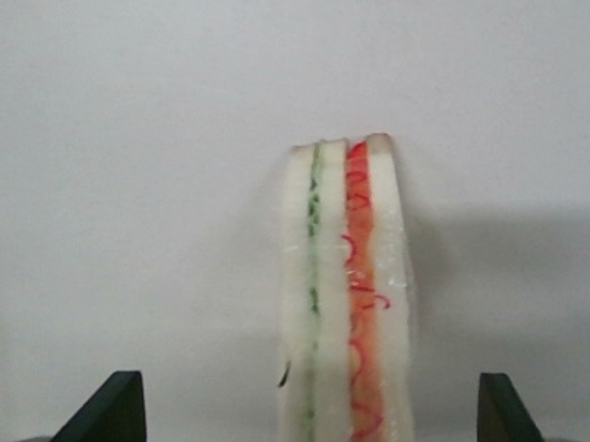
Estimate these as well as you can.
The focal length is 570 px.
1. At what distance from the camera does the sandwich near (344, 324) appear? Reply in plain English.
The estimated depth of the sandwich near (344, 324) from the camera is 21.6 centimeters.
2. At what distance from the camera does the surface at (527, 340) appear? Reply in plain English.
The estimated depth of the surface at (527, 340) from the camera is 27.1 centimeters.
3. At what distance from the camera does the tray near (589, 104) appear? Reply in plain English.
The estimated depth of the tray near (589, 104) from the camera is 24.8 centimeters.
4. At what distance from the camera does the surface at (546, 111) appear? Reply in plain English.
The estimated depth of the surface at (546, 111) from the camera is 25.1 centimeters.
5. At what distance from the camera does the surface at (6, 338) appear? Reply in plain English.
The estimated depth of the surface at (6, 338) from the camera is 30.7 centimeters.
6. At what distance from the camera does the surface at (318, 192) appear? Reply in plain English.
The estimated depth of the surface at (318, 192) from the camera is 24.3 centimeters.
